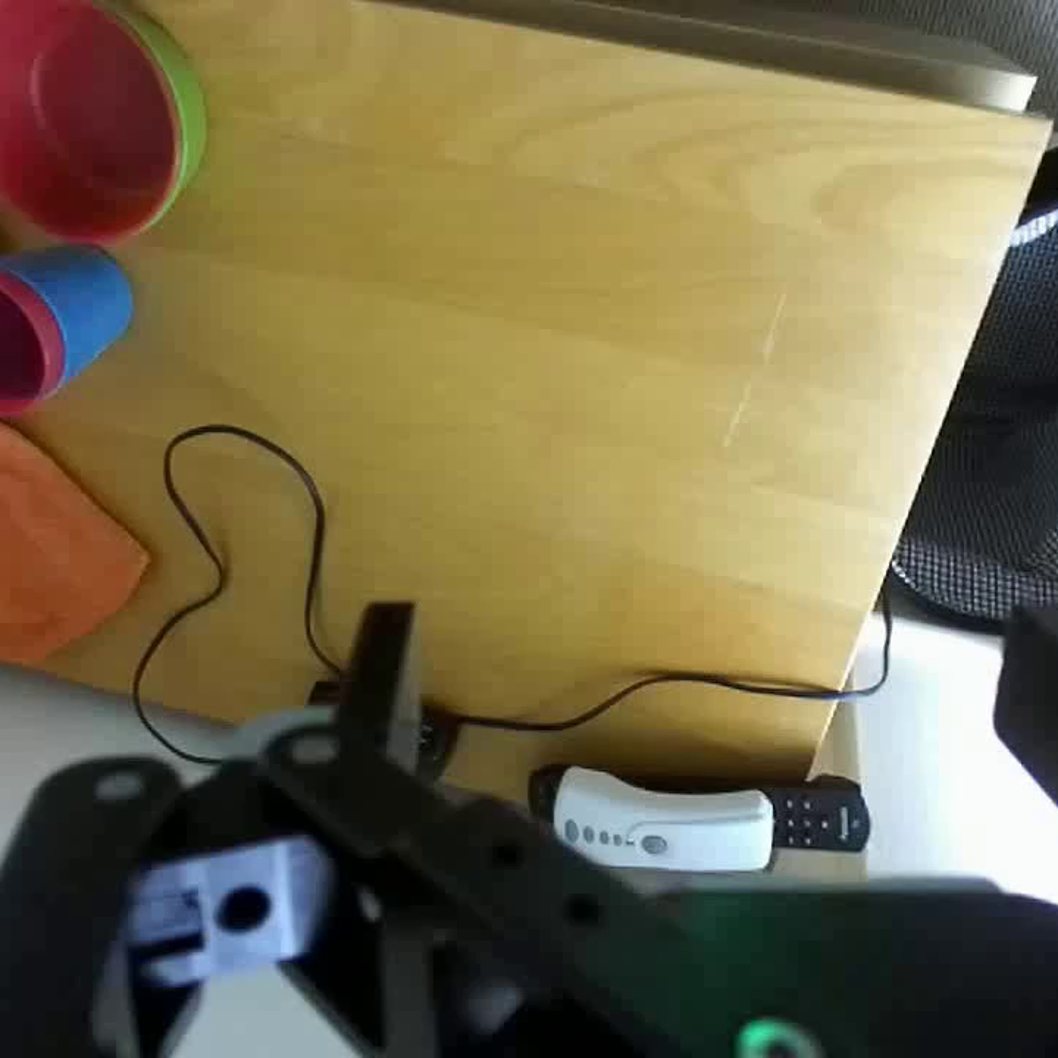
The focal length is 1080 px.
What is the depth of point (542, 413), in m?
0.60
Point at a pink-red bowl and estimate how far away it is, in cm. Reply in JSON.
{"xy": [66, 118], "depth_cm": 57.9}
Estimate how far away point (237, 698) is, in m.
0.76
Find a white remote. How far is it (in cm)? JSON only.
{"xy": [661, 823], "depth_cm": 64.1}
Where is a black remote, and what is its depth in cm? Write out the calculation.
Location: (823, 814)
Edges: (773, 827), (867, 809)
Size in the image = sqrt((867 - 773)**2 + (827 - 809)**2) = 96 px
Physical size ~ 5.8 cm
Depth = focal length * physical size / size in the image = 1080 * 5.8 / 96 = 65.2 cm
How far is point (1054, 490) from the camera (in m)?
0.99
